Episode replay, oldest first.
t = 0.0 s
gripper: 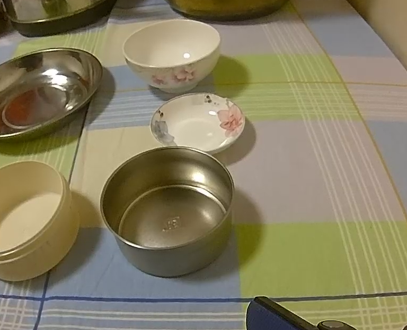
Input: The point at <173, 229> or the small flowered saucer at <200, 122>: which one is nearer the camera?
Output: The point at <173, 229>
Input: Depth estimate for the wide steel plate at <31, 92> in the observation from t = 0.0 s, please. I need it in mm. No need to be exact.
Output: 538 millimetres
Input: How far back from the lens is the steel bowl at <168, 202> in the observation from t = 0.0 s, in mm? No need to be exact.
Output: 379 millimetres
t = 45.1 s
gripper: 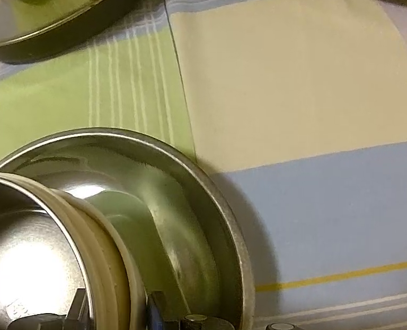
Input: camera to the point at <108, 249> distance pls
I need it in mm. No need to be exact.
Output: 130 millimetres
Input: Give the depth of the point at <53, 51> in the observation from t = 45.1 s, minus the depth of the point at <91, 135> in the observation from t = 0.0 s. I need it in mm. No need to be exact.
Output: -141 millimetres
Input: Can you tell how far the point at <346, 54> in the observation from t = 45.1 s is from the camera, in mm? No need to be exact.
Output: 258 millimetres
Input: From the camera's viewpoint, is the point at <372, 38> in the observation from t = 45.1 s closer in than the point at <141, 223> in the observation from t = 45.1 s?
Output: No
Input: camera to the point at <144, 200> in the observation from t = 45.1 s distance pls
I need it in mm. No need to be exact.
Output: 222 millimetres
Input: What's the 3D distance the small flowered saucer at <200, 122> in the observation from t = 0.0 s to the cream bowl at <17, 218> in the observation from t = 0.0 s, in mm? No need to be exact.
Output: 233 millimetres
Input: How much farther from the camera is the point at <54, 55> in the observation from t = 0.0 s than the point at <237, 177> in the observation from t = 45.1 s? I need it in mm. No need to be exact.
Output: 329 millimetres
